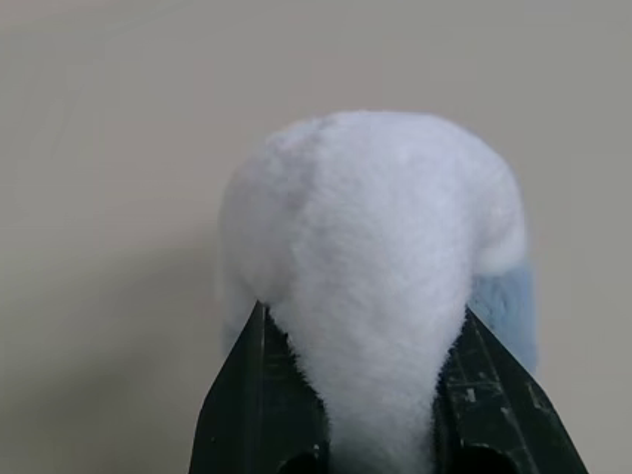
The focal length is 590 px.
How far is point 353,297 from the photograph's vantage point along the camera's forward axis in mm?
66

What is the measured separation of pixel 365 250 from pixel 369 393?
0.62 inches

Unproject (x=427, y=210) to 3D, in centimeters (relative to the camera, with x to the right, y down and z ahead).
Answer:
(1.3, -0.3, 7.0)

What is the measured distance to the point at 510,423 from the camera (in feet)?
0.205

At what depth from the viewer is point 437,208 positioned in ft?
0.232

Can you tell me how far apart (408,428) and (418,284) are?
0.016m

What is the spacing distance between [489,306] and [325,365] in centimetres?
3.9

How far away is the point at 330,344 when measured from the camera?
6.6cm

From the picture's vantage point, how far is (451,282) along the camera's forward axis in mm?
68

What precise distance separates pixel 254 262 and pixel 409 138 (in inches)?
1.04

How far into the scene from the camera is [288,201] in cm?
7.4

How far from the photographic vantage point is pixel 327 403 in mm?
65

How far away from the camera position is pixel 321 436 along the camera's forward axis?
0.194 ft

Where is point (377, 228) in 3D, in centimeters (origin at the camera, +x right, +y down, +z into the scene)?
(0.7, -0.1, 6.7)

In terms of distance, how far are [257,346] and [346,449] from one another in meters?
0.015

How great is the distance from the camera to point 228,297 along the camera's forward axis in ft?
0.294

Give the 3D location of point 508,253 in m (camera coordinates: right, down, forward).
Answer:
(0.032, 0.003, 0.100)
